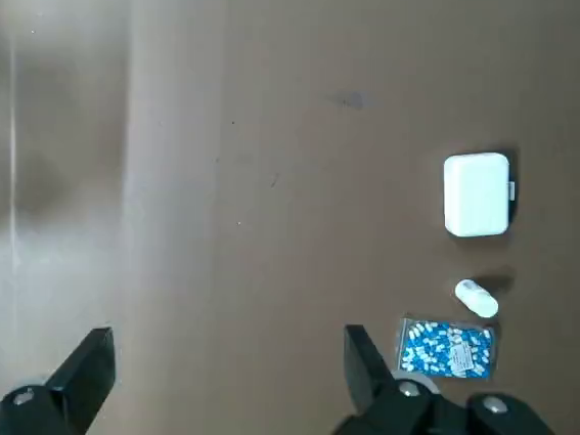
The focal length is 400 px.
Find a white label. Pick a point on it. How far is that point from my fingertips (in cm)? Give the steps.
Where the fingertips would meet: pixel (232, 330), depth ≈ 15.6 cm
White label: pixel (460, 355), depth ≈ 57.2 cm
Forward = object depth − fingertip depth = 57.2 − 15.6 = 41.6 cm
Right of the fingertips ≈ 30.9 cm
Down from the fingertips ≈ 18.5 cm
Distance = √(forward² + right² + down²) = √(41.6² + 30.9² + 18.5²) = 55.0 cm
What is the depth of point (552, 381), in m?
0.585
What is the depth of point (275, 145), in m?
0.546
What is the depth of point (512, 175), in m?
0.540
